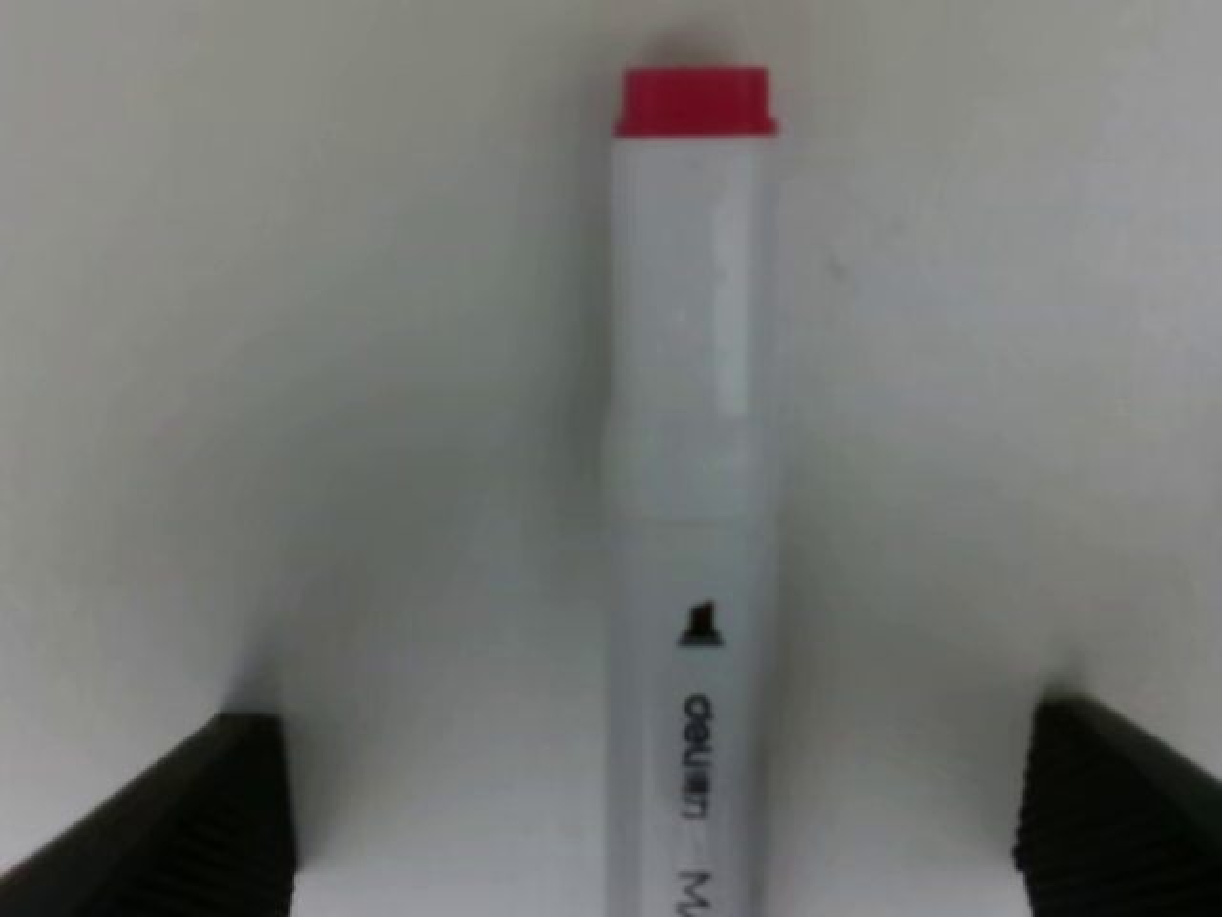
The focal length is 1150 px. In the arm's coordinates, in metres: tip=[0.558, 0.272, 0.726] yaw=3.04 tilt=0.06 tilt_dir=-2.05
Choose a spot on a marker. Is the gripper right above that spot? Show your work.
Marker: at (692, 476)
Where the gripper would land: (653, 749)
Error right in the image ≈ 0.002 m
Error up in the image ≈ 0.036 m
Image right, in the arm's axes = (cos(yaw), sin(yaw)) = (cos(3.04), sin(3.04)) = (-0.995, 0.101)
Image up, in the arm's axes = (-sin(yaw), cos(yaw)) = (-0.101, -0.995)
Move = error right × image right + error up × image up = 0.002 × (-0.995, 0.101) + 0.036 × (-0.101, -0.995) = (-0.006, -0.036) m
Target = tip + move = (0.558, 0.272) + (-0.006, -0.036) = (0.552, 0.236) m
Length of the move = √((-0.006)² + (-0.036)²) = 0.036 m
Lined up (within 0.02 m)? 0.036 ≥ 0.02, so no
